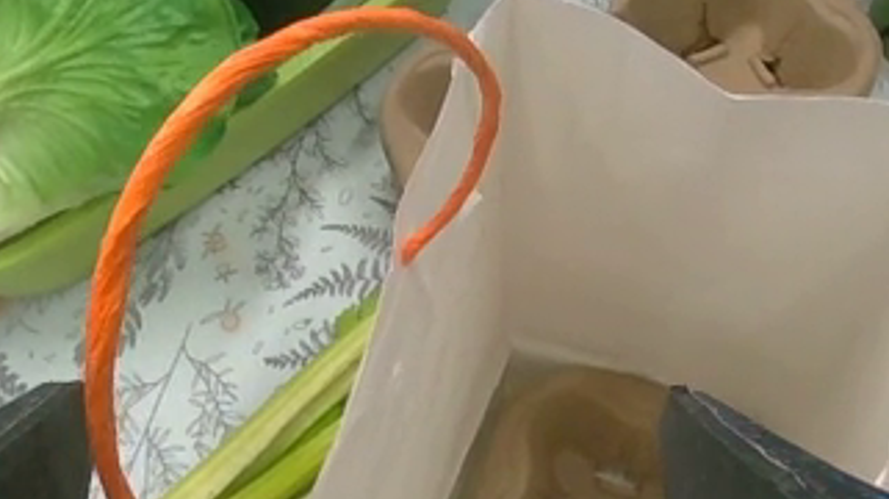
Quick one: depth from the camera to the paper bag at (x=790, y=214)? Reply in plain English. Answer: Around 266 millimeters.
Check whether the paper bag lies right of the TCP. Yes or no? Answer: Yes
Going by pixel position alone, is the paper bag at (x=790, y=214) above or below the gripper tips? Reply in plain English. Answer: In the 2D image, the paper bag at (x=790, y=214) is above the gripper tips.
